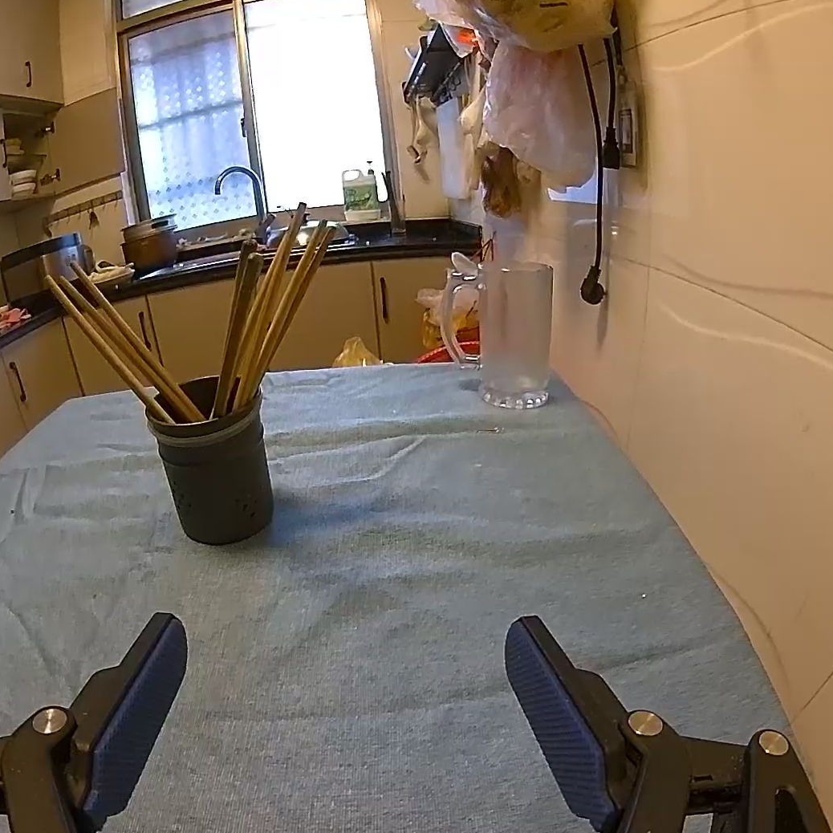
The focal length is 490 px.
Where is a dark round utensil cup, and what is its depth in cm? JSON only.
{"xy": [217, 467], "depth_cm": 31.4}
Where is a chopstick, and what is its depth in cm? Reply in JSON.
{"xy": [160, 413], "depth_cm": 31.5}
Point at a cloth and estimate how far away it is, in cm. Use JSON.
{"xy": [347, 797], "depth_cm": 18.7}
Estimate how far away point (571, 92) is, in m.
0.466
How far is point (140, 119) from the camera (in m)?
1.606
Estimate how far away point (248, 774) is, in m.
0.199
